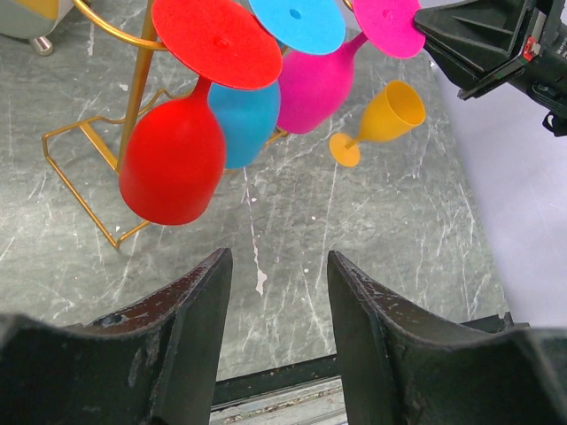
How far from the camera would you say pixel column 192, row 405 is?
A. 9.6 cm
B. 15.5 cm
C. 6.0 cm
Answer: A. 9.6 cm
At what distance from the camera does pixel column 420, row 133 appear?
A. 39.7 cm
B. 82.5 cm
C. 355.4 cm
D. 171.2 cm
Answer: B. 82.5 cm
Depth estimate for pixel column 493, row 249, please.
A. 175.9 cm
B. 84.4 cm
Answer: B. 84.4 cm
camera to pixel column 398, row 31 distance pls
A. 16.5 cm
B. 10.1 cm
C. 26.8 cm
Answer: C. 26.8 cm
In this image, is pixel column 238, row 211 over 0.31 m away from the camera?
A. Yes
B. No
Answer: A. Yes
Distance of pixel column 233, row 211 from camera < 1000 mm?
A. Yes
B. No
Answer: A. Yes
